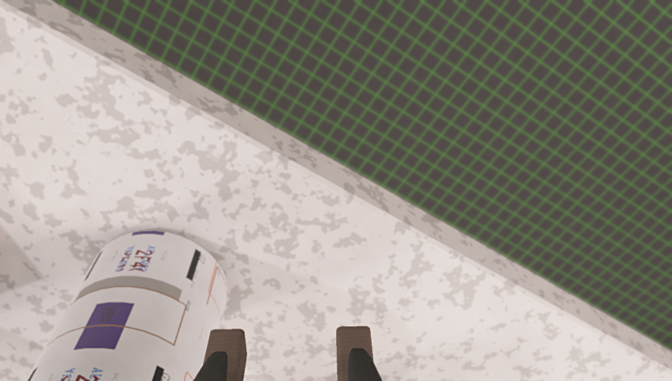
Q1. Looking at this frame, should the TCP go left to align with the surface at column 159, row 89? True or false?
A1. True

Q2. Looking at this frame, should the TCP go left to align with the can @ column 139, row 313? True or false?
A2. True

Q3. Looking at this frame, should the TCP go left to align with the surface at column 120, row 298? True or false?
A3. True

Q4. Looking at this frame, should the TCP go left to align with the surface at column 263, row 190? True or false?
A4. True

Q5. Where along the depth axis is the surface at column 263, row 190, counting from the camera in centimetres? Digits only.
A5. 29.6

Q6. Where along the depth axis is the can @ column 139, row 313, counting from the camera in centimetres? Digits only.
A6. 25.1

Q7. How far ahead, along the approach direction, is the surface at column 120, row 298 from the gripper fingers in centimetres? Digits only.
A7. 8.5

